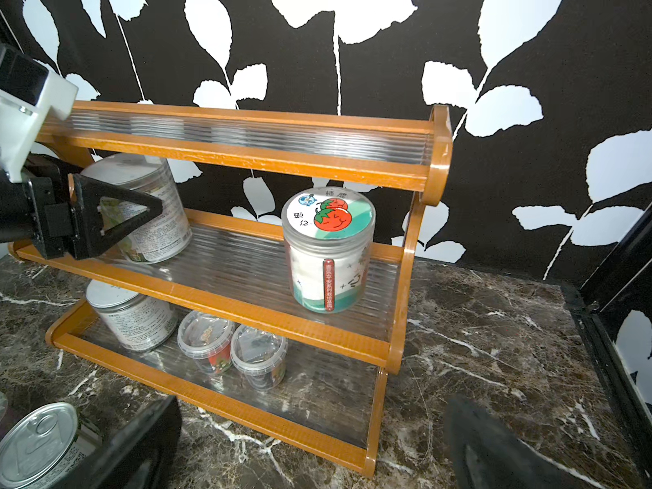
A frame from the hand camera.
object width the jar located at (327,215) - 7.3 cm.
